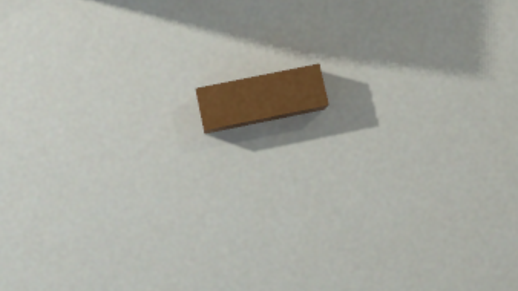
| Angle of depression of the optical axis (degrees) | 83° |
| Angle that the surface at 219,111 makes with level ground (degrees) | 0° |
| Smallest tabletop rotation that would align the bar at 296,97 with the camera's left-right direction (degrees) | 12° |
